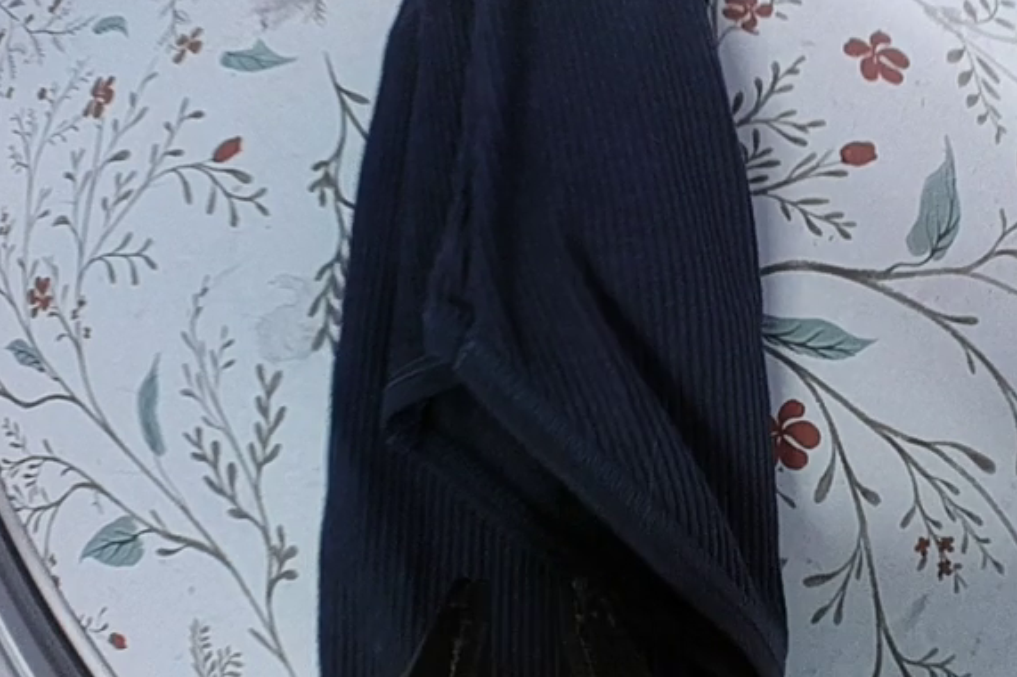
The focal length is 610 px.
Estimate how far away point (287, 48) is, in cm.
16.5
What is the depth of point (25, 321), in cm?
17.1
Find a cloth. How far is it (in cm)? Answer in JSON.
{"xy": [553, 394], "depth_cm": 10.2}
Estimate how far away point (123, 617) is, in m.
0.14
